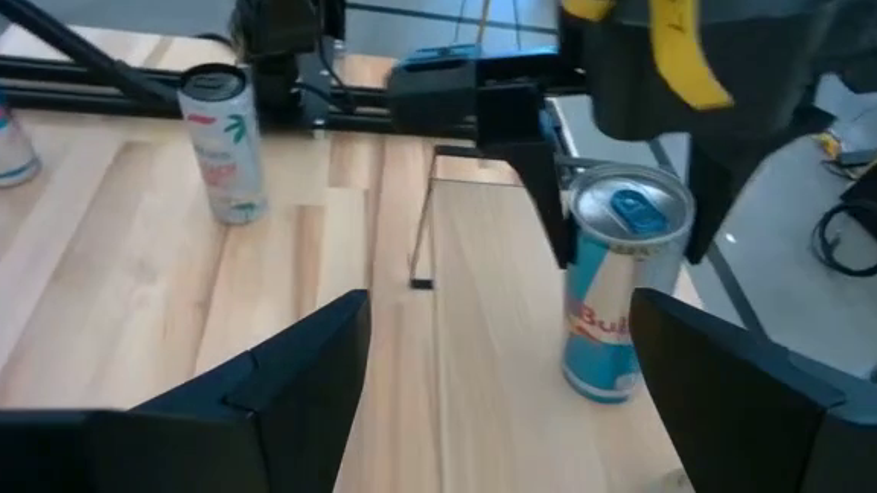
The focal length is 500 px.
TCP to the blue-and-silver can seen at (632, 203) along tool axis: 10.8 centimetres
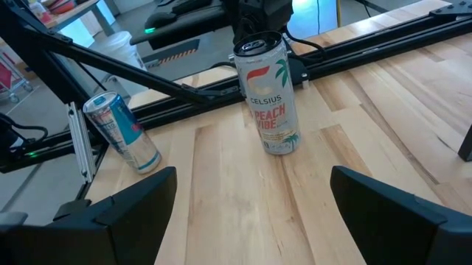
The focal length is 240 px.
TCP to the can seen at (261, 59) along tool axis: 15.8 centimetres
